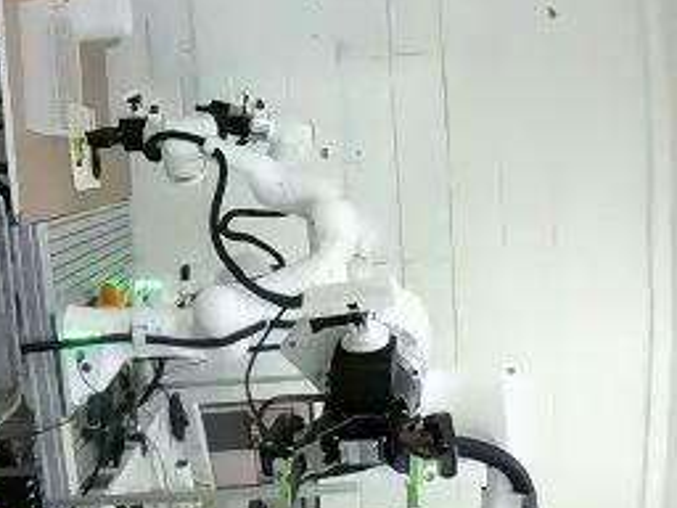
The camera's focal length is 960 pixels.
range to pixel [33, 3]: 1.924 metres
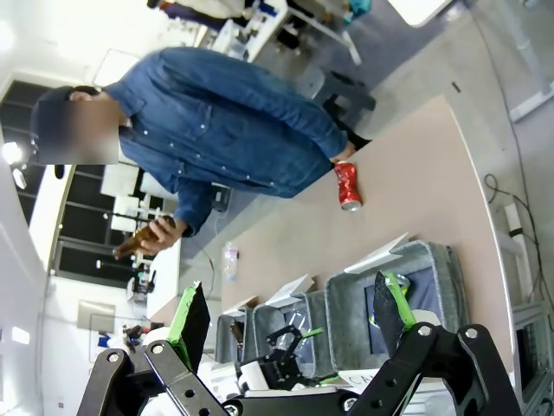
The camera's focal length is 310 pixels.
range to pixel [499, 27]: 1.176 metres
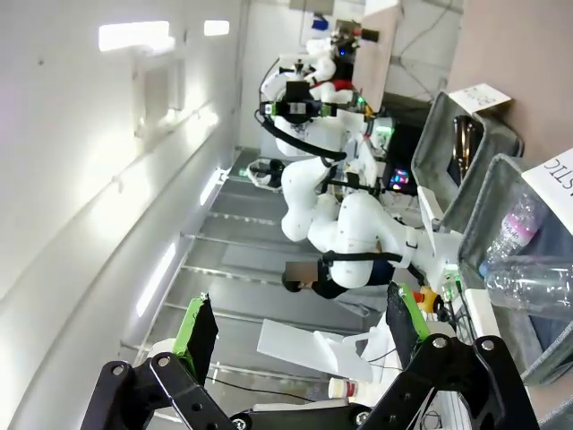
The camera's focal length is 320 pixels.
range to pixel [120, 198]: 2.256 metres
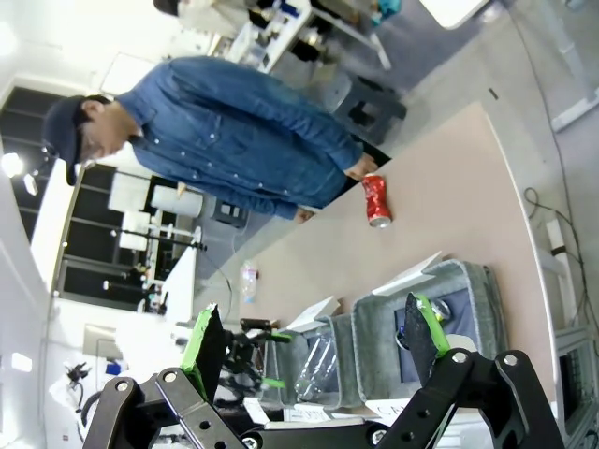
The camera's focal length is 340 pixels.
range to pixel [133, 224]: 4.855 metres
